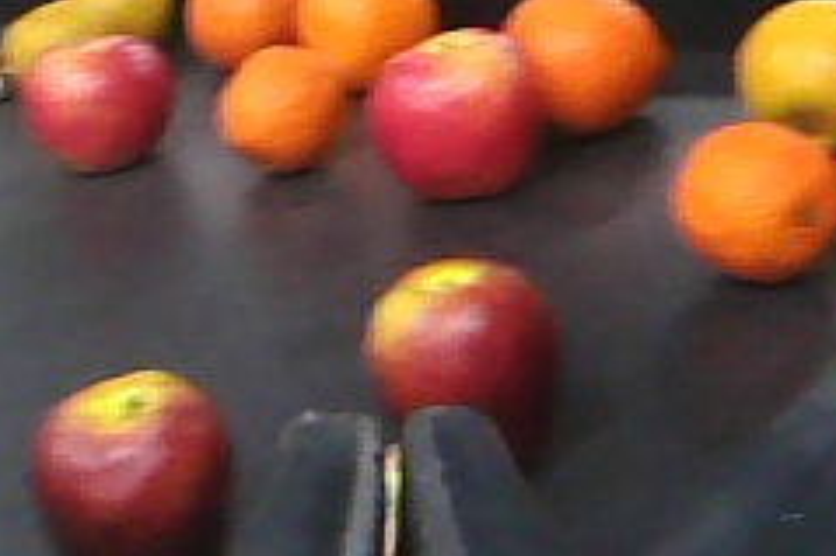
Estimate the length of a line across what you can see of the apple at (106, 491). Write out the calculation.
Real size ≈ 6.9 cm
Edges: (36, 491), (229, 491)
Apparent size = 229 - 36 = 193 px
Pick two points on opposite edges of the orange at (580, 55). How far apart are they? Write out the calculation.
Real size ≈ 8.1 cm
Edges: (535, 79), (653, 18)
Apparent size = sqrt((653 - 535)^2 + (79 - 18)^2) = 133 px
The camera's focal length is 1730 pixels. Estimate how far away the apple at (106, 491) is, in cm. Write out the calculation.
Depth = focal length * real size / apparent size = 1730 * 6.9 / 193 = 61.8 cm
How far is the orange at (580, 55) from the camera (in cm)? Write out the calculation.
Depth = focal length * real size / apparent size = 1730 * 8.1 / 133 = 105.4 cm
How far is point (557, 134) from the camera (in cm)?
103.7
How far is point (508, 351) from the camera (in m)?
0.652
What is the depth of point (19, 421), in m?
0.811
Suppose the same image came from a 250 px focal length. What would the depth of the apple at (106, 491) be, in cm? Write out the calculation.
Depth = focal length * real size / apparent size = 250 * 6.9 / 193 = 8.9 cm
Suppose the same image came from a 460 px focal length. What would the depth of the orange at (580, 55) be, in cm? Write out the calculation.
Depth = focal length * real size / apparent size = 460 * 8.1 / 133 = 28.0 cm
